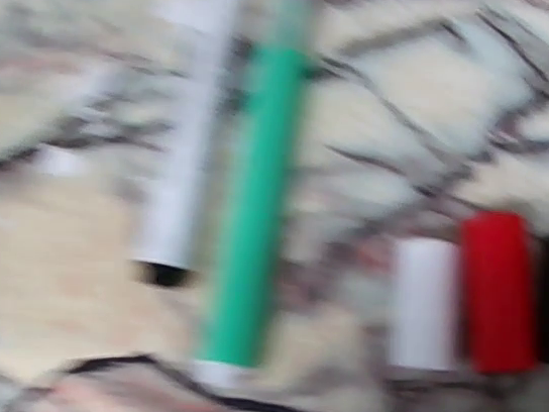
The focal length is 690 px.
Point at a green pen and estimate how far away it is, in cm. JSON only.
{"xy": [248, 245], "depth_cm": 18.1}
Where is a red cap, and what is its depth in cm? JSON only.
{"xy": [496, 268], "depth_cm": 15.1}
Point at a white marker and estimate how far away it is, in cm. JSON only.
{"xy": [173, 213], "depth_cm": 19.0}
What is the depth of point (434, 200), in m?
0.17
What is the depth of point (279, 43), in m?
0.19
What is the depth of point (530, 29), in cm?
17.2
